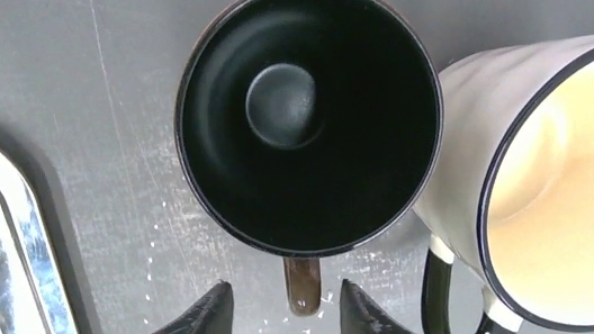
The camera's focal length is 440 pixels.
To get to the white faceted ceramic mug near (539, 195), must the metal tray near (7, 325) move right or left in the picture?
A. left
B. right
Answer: B
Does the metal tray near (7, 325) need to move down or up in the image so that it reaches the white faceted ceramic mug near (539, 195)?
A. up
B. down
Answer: A
